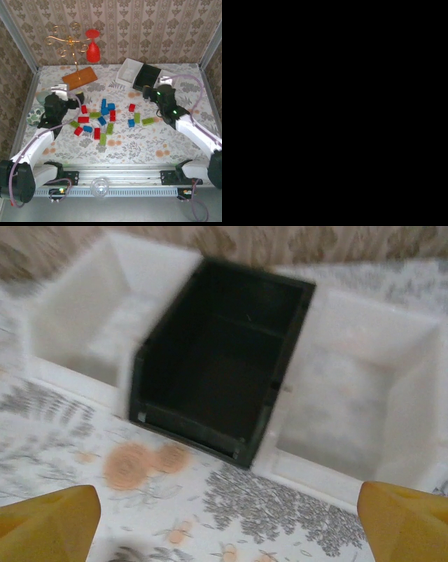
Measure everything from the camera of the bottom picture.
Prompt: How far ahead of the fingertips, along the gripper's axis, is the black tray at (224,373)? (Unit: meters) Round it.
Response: Roughly 0.21 meters ahead of the tips.

